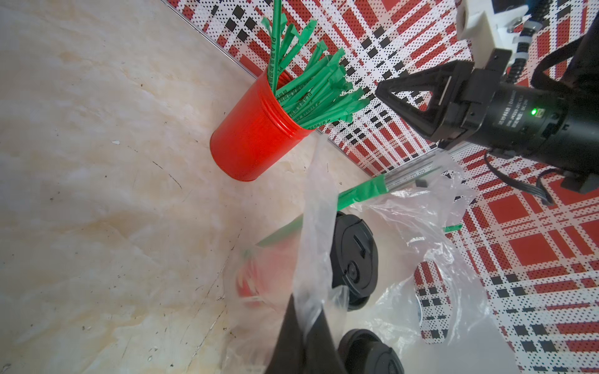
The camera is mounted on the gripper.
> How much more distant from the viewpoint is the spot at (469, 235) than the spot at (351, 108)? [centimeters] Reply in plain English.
38.5 cm, approximately.
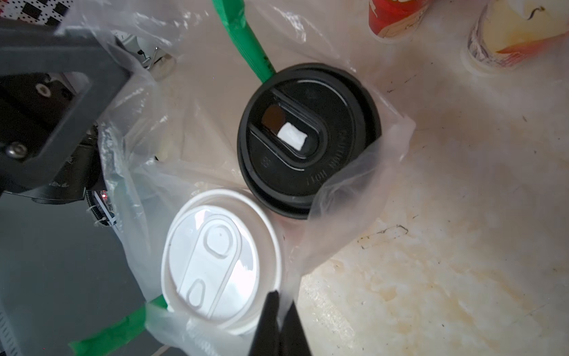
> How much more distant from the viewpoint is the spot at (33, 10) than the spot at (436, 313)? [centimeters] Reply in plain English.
12.9 cm, approximately.
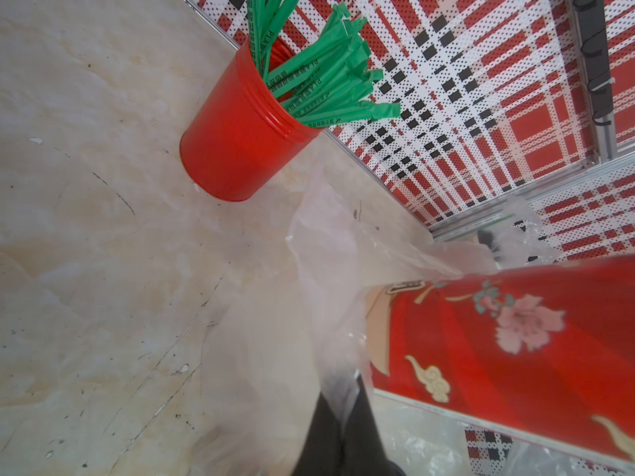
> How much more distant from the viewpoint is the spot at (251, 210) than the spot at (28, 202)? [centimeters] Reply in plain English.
14.4 cm, approximately.
